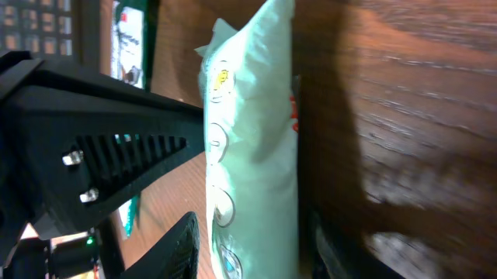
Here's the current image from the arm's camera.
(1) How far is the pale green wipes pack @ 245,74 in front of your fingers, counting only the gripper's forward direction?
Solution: I'd say 0.5 centimetres.
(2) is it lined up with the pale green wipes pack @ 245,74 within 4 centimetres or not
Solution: no
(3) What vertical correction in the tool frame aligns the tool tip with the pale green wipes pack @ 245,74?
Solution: You'd move 5.7 centimetres up.
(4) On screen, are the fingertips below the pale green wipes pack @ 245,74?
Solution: Yes.
